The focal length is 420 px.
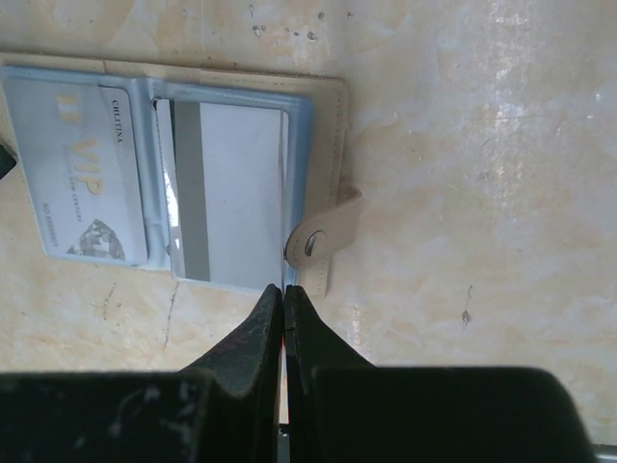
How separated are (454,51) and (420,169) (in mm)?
45

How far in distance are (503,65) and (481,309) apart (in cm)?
10.7

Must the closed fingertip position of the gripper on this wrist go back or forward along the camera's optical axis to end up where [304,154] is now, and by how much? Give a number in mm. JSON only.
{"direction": "forward", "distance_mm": 20}

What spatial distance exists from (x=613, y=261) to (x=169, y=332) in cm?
22.4

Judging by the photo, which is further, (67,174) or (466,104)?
(67,174)

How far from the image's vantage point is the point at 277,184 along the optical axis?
17.2cm

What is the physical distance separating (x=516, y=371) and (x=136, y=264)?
0.662ft

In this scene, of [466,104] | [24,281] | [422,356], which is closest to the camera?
[466,104]

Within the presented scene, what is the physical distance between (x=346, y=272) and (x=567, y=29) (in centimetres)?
12.6

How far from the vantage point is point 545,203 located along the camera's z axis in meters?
0.168

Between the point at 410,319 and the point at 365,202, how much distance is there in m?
0.067

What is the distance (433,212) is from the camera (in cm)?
17.9

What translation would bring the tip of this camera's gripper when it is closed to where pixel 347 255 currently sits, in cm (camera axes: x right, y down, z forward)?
(2.6, -1.0, 4.7)

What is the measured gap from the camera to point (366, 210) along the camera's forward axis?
0.184 meters

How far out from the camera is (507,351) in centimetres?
20.5

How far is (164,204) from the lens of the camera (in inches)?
7.36

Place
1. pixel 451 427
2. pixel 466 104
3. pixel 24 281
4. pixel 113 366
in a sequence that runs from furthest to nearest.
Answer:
pixel 113 366 > pixel 24 281 > pixel 466 104 > pixel 451 427

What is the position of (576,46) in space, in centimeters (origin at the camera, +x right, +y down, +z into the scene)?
(9.1, -6.2, 14.2)

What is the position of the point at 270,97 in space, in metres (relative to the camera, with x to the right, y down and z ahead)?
(-0.015, -0.051, 0.160)

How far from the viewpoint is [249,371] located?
74mm

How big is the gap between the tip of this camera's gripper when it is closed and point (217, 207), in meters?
0.056

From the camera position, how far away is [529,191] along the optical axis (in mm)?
167

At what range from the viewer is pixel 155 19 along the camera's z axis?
16.2cm

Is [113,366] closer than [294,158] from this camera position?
No

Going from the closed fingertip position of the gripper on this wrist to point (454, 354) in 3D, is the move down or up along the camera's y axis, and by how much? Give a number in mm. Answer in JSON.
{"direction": "down", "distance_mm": 41}

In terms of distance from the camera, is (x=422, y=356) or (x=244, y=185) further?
(x=422, y=356)

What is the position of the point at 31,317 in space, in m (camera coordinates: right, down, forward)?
(-0.177, 0.055, 0.259)
